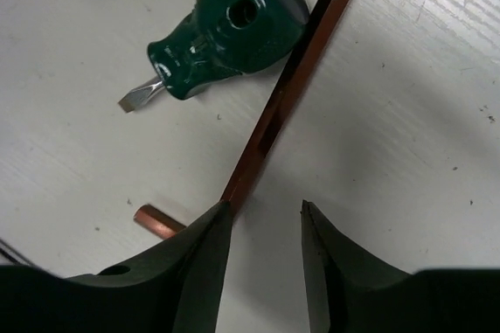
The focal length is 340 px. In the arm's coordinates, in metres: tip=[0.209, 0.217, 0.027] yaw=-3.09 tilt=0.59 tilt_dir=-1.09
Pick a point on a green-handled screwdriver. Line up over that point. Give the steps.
Green-handled screwdriver: at (232, 27)
Spot straight below the gripper: (275, 195)
Error right in the picture ≈ -0.005 m
Error up in the picture ≈ 0.073 m
Picture right, in the arm's axes = (cos(yaw), sin(yaw)) = (cos(-3.09), sin(-3.09)) = (-0.999, -0.052)
Picture up, in the arm's axes = (-sin(yaw), cos(yaw)) = (0.052, -0.999)
Move = error right × picture right + error up × picture up = -0.005 × (-0.999, -0.052) + 0.073 × (0.052, -0.999) = (0.009, -0.073) m
Goal = tip + move = (0.209, 0.217) + (0.009, -0.073) = (0.218, 0.144) m
Length of the move = √(0.009² + (-0.073)²) = 0.074 m
Already lined up (within 0.02 m)? 0.074 ≥ 0.02, so no
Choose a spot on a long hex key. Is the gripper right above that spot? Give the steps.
Long hex key: at (288, 88)
Spot straight below the gripper: (275, 195)
Error right in the picture ≈ 0.008 m
Error up in the picture ≈ 0.051 m
Picture right, in the arm's axes = (cos(yaw), sin(yaw)) = (cos(-3.09), sin(-3.09)) = (-0.999, -0.052)
Picture up, in the arm's axes = (-sin(yaw), cos(yaw)) = (0.052, -0.999)
Move = error right × picture right + error up × picture up = 0.008 × (-0.999, -0.052) + 0.051 × (0.052, -0.999) = (-0.005, -0.051) m
Goal = tip + move = (0.209, 0.217) + (-0.005, -0.051) = (0.204, 0.166) m
Length of the move = √((-0.005)² + (-0.051)²) = 0.051 m
Lined up (within 0.02 m)? 0.051 ≥ 0.02, so no
